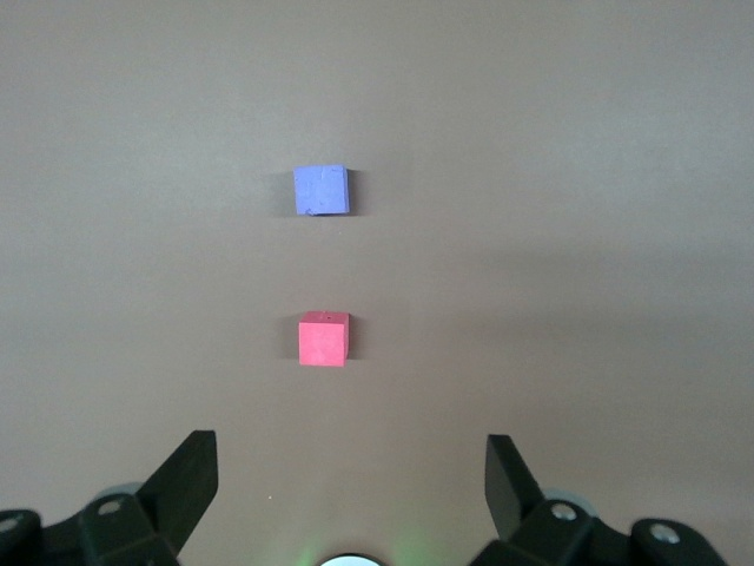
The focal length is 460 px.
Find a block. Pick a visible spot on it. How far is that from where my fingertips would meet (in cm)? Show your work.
Where the fingertips would meet: pixel (352, 460), depth ≈ 16.4 cm
Block: pixel (323, 329), depth ≈ 60.1 cm
Ahead = object depth - fingertip depth = 60.1 - 16.4 = 43.7 cm
Right of the fingertips ≈ -6.5 cm
Down from the fingertips ≈ -0.8 cm
Distance = sqrt(ahead^2 + right^2 + down^2) = sqrt(43.7^2 + (-6.5)^2 + (-0.8)^2) = 44.2 cm
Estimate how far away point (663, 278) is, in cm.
63.5
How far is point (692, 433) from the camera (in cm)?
67.5
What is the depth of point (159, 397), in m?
0.688
